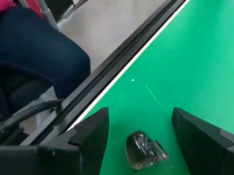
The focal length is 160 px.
Q1. does the camera sit more than 10 centimeters from the surface at (x=99, y=146)
A1. no

Q2. What's the distance from my viewpoint to the surface at (x=183, y=106)? Answer in a sentence.
A2. Looking through the camera, the surface at (x=183, y=106) is about 11.9 centimeters away.

Q3. Quick check: how far is the surface at (x=94, y=133) from the surface at (x=222, y=135)? Answer in a sentence.
A3. The direct distance between the surface at (x=94, y=133) and the surface at (x=222, y=135) works out to 5.6 centimeters.

Q4. How far does the surface at (x=222, y=135) lie from the point of view of this shot? Answer in a sentence.
A4. Measured from the camera, the surface at (x=222, y=135) is 6.3 centimeters away.

Q5. Distance of the surface at (x=94, y=133) from the lens? Answer in a sentence.
A5. In this image, the depth of the surface at (x=94, y=133) is roughly 7.4 centimeters.

Q6. Depth-wise, the surface at (x=68, y=141) or the surface at (x=1, y=155): which comes first? Answer in a sentence.
A6. Depth-wise, of the surface at (x=68, y=141) and the surface at (x=1, y=155), the nearer is the surface at (x=1, y=155).

